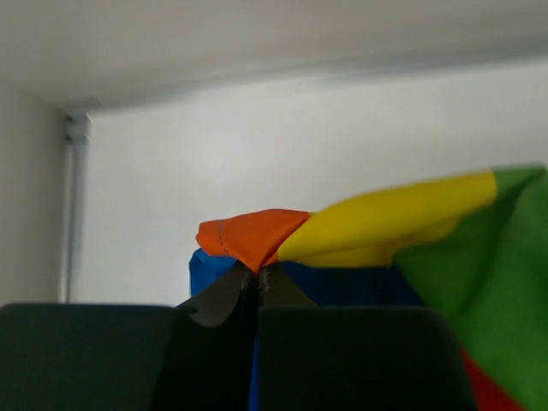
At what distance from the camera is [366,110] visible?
408 millimetres

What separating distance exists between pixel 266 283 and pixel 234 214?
1.065ft

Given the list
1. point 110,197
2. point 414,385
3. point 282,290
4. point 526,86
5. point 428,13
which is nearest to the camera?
point 414,385

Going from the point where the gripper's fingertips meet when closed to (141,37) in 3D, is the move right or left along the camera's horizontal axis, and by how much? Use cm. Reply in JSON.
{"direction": "left", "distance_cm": 12.3}

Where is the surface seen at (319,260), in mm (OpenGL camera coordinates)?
(17, -20, -125)

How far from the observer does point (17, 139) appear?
0.410m

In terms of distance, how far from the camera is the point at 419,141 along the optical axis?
1.275ft

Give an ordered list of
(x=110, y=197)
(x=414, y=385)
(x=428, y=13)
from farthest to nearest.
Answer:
(x=110, y=197)
(x=428, y=13)
(x=414, y=385)

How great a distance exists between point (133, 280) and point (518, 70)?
53.1 centimetres

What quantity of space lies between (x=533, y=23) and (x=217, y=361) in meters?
0.440

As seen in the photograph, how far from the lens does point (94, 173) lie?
0.467m

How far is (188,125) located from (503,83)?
389 millimetres

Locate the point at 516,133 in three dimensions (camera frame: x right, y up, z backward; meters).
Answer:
(0.272, 0.082, -0.370)

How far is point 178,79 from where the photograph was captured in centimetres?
41.0

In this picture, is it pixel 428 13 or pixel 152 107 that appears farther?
pixel 152 107

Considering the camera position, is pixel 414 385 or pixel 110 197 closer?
pixel 414 385

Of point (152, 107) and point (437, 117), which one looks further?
point (152, 107)

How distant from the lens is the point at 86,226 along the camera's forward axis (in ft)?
1.497

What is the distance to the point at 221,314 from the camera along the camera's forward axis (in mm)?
71

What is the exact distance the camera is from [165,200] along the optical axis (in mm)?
437

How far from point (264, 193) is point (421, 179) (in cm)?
18.5

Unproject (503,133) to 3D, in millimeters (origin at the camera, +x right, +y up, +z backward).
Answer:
(258, 82, -373)

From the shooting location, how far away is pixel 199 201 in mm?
428

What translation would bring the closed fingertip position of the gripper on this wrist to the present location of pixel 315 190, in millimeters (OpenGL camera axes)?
(55, 36, -252)

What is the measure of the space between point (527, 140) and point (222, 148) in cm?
35.6

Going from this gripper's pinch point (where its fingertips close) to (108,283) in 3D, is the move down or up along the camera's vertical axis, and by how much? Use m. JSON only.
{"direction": "down", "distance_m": 0.085}

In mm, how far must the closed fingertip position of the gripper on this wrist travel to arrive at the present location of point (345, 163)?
275
